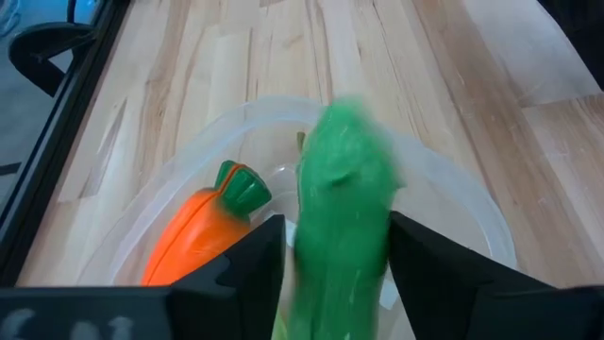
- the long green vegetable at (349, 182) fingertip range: 3.4 centimetres
